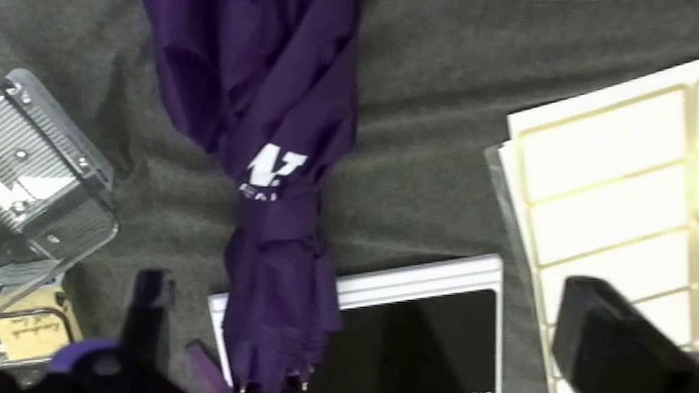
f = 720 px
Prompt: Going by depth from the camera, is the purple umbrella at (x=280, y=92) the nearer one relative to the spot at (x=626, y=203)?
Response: yes

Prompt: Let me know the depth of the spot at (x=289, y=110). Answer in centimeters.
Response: 35.4

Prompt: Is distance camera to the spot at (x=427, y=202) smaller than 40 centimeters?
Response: no

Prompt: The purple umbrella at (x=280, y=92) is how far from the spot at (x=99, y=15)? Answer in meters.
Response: 0.126

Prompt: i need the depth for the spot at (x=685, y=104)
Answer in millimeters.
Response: 477

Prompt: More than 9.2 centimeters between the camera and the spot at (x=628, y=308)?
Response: yes

